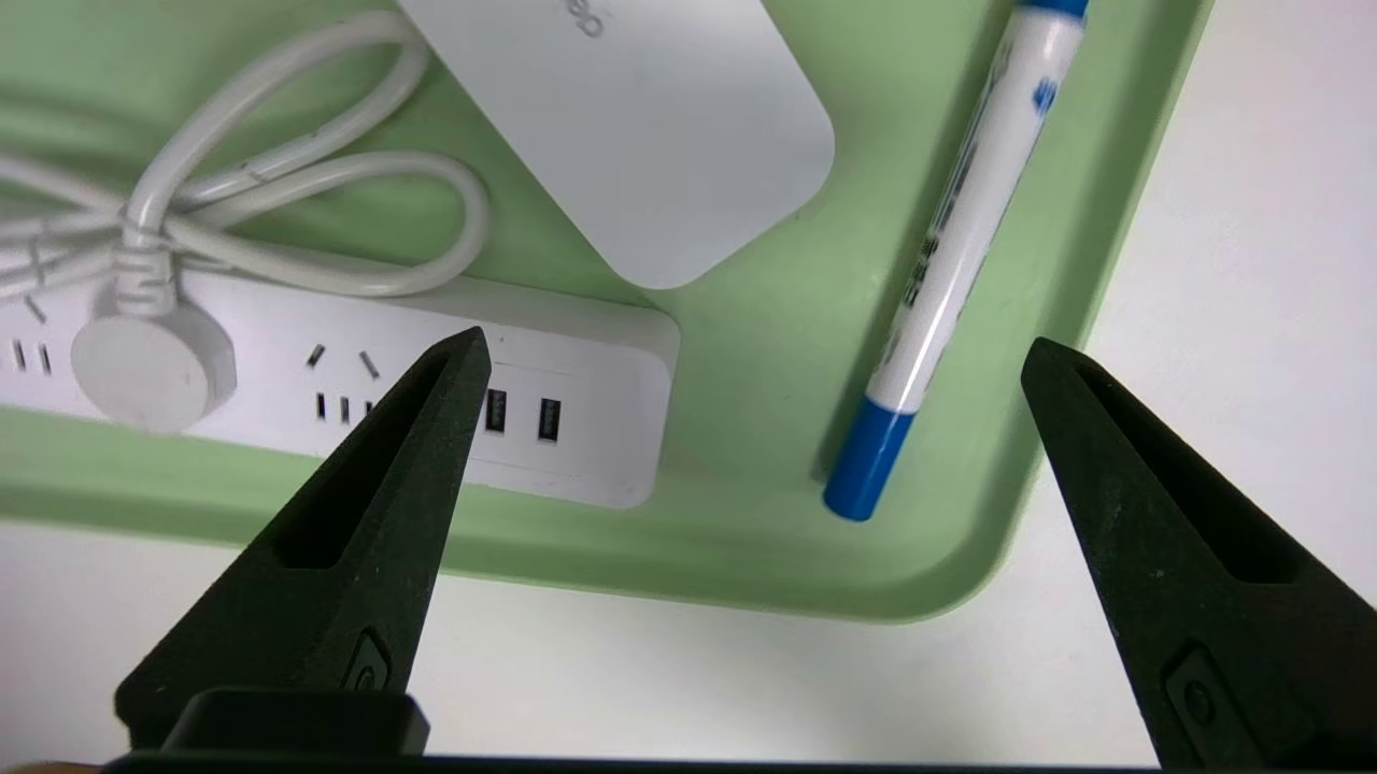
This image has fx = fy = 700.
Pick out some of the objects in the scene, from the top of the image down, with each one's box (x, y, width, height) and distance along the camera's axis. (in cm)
1. green tray: [0, 0, 1209, 620]; 20.3 cm
2. blue and white marker: [823, 0, 265, 521]; 15.4 cm
3. white power strip: [0, 269, 679, 239]; 18.0 cm

